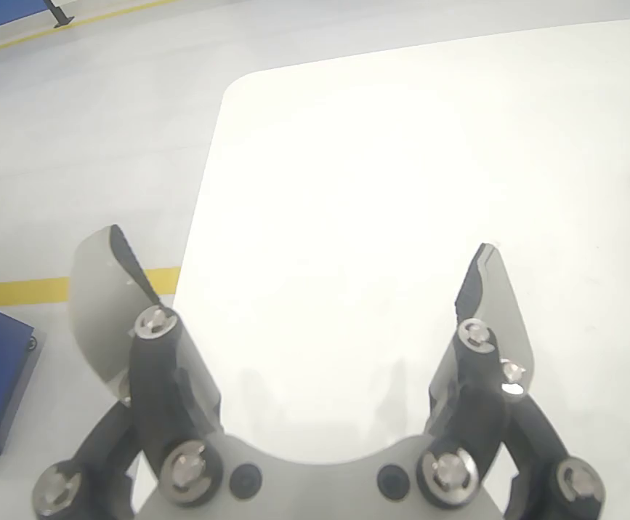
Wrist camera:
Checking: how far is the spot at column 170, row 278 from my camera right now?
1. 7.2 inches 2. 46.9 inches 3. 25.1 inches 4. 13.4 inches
2
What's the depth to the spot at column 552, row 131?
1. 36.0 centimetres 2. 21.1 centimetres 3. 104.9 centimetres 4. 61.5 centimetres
1
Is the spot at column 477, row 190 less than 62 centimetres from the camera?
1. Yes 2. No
1
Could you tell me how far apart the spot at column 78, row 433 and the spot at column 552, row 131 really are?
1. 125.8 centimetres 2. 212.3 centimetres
1
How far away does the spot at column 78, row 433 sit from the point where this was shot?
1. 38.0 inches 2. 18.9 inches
1
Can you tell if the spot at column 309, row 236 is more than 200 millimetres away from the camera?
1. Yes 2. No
1
